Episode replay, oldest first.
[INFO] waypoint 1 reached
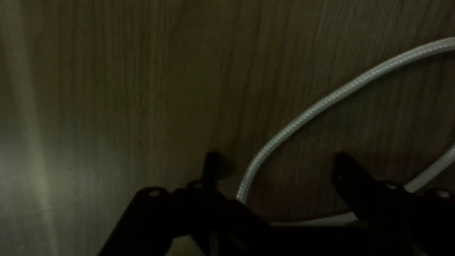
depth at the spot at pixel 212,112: 15.4 cm
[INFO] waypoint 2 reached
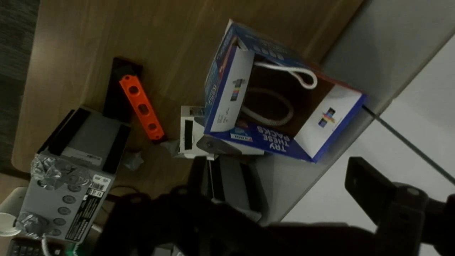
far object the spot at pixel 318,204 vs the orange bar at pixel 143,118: the orange bar at pixel 143,118
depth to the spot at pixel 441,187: 35.8 cm
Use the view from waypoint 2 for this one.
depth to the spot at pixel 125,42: 59.3 cm
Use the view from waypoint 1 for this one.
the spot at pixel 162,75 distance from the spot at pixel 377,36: 11.9 cm
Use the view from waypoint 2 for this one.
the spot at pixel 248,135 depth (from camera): 50.8 cm
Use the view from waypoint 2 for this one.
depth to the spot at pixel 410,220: 8.9 cm
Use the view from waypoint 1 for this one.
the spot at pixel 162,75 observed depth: 14.6 cm
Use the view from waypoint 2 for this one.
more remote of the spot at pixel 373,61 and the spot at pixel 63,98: the spot at pixel 63,98
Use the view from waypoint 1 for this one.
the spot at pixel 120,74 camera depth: 14.6 cm
